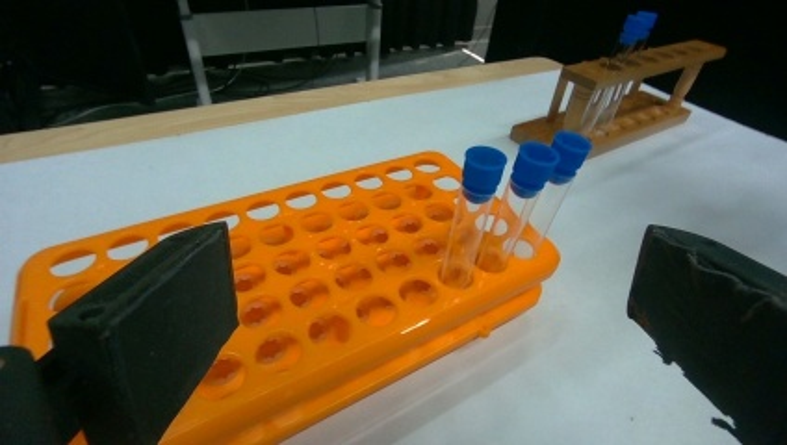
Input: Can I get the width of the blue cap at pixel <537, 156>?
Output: 0.6 inches.
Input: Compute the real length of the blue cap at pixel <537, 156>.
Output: 0.9 inches.
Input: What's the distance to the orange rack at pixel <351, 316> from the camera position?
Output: 6.9 inches.
